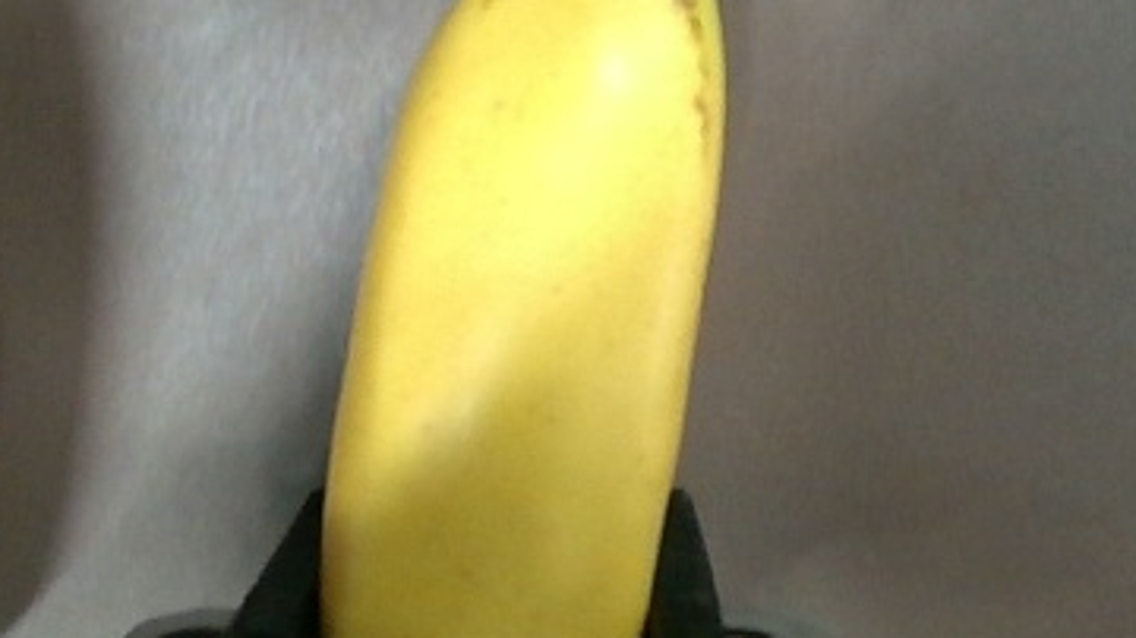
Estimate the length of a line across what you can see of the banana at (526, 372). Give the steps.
Physical size ≈ 3.6 cm
Edge pixels: (350, 346), (687, 397)
Size in pixels = √((687 − 350)² + (397 − 346)²) = 341 px
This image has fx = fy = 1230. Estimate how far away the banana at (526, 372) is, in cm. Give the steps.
Depth = focal length × physical size / size in pixels = 1230 × 3.6 / 341 = 13.0 cm
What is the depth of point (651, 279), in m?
0.123
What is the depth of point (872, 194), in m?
0.155
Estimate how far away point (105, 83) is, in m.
0.157
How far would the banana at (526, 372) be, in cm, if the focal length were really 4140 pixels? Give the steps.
Depth = focal length × physical size / size in pixels = 4140 × 3.6 / 341 = 43.7 cm
